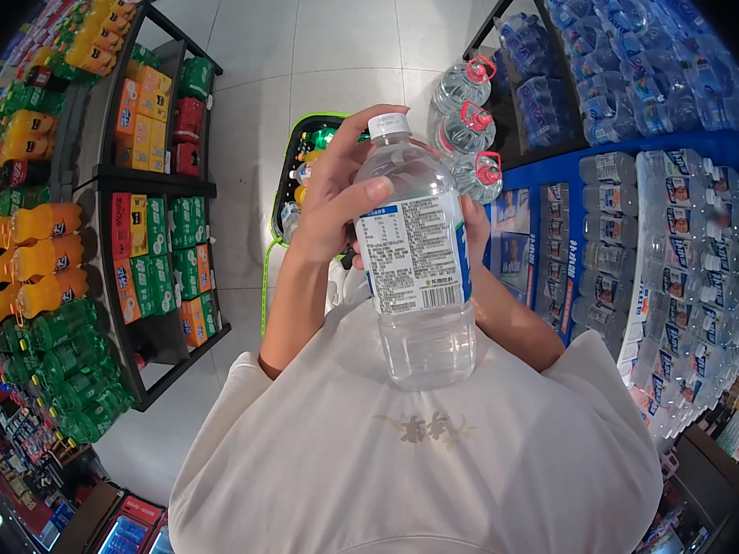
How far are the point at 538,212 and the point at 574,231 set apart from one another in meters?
0.236

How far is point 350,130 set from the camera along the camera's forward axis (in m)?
0.196

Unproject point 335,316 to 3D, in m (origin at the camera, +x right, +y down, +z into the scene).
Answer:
(-0.042, 0.049, 0.352)

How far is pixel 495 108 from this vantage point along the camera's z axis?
1150mm

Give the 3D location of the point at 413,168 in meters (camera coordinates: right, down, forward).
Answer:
(0.031, -0.078, 0.192)

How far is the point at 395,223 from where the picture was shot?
184 mm

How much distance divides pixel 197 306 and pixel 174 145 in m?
0.778

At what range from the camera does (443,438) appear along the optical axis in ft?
0.593

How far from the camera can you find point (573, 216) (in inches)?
25.92

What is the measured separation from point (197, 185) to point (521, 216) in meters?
1.519

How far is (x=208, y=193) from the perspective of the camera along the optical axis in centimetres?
129.8

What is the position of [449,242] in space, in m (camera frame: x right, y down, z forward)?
(0.054, -0.023, 0.185)

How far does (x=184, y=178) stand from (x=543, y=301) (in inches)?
64.06

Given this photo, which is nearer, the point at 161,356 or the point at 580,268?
the point at 580,268

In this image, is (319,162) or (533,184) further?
(533,184)

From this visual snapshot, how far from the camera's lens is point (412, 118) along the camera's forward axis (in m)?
1.250

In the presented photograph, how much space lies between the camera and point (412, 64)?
3.988 feet

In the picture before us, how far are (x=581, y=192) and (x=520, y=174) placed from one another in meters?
0.418

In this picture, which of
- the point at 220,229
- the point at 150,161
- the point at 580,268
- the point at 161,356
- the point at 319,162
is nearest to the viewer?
the point at 319,162

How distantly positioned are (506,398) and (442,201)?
155mm

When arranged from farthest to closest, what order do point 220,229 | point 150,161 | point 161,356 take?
point 220,229 → point 161,356 → point 150,161

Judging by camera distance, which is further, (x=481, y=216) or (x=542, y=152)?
(x=542, y=152)

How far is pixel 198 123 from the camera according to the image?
109.6cm
